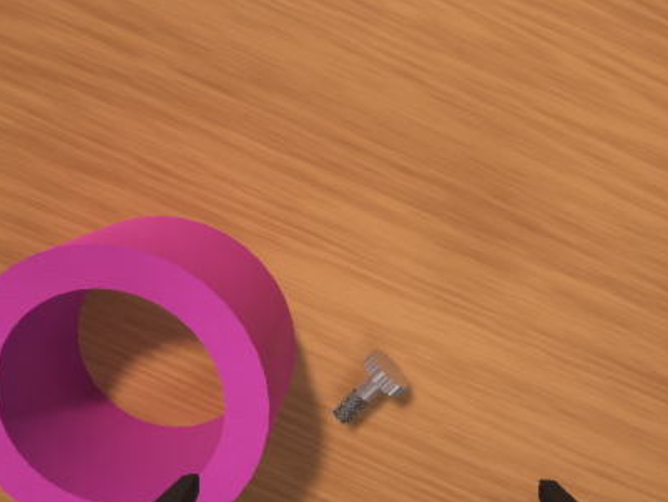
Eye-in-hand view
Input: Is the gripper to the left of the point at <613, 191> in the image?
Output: yep
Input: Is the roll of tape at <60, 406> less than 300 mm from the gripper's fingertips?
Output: yep
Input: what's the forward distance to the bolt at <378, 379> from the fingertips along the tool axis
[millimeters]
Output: roughly 63 mm
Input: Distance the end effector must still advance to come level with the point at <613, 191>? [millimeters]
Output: roughly 77 mm
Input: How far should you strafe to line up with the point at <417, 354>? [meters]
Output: 0.019 m to the right
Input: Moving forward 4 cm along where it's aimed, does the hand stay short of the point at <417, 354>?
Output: yep
